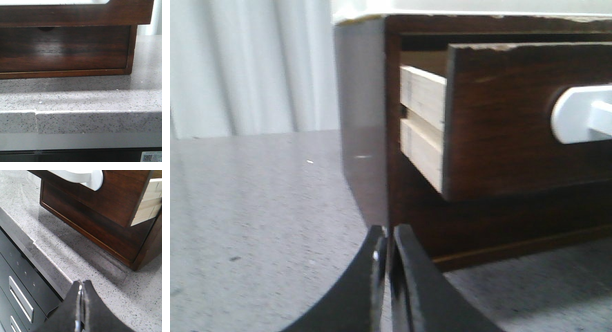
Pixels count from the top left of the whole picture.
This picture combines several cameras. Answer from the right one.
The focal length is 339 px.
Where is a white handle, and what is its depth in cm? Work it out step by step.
Position in the image: (581, 114)
Opposite edges: (579, 86), (583, 142)
Apparent span = √((583 - 579)² + (142 - 86)²) = 56 px
Actual span ≈ 2.9 cm
Depth = focal length · actual span / apparent span = 339 · 2.9 / 56 = 17.6 cm
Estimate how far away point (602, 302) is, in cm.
26.4
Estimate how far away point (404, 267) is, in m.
0.086
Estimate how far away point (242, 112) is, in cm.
70.8
